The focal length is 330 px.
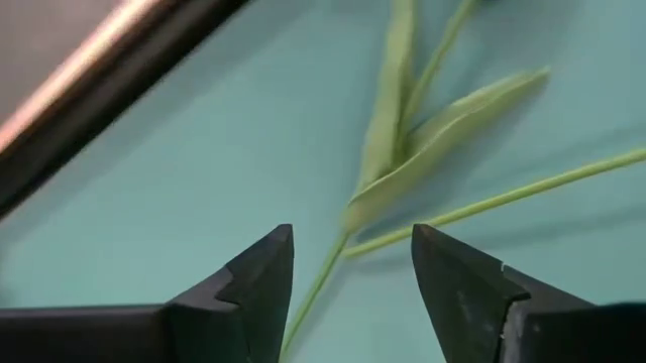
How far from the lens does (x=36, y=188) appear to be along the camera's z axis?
207mm

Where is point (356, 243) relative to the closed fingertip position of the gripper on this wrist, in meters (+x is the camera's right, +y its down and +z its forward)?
(0.003, 0.012, 0.051)

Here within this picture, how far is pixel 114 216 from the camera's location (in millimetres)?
194

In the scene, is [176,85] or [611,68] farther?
[176,85]

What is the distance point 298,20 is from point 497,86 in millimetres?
92

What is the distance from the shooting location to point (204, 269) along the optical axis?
0.183 meters

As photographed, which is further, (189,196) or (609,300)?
(189,196)

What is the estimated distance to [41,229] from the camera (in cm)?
20.9

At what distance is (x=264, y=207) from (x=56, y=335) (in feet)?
0.441

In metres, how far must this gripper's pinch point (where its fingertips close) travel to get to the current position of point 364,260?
0.055

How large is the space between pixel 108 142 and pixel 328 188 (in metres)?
0.132

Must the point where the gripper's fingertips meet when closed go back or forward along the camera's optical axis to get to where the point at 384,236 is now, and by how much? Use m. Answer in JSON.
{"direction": "forward", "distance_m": 0.047}

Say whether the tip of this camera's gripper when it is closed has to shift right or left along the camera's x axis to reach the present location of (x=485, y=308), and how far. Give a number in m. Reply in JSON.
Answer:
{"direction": "right", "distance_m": 0.021}

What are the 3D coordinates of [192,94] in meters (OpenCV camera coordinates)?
(-0.071, -0.045, 0.169)

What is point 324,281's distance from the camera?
6.60 inches

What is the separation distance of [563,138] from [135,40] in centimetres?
19.9

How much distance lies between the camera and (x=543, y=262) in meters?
0.141

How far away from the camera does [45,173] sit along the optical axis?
0.660ft

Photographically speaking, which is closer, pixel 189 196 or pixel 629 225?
pixel 629 225

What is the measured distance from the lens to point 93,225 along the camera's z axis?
0.199 meters

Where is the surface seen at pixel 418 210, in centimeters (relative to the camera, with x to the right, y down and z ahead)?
(4.1, 1.3, 15.0)

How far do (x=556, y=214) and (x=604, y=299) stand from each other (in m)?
0.042

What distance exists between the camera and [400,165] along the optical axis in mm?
146

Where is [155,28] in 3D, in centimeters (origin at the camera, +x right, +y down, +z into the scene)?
(-8.4, -7.4, 15.7)

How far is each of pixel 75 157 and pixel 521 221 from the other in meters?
0.244
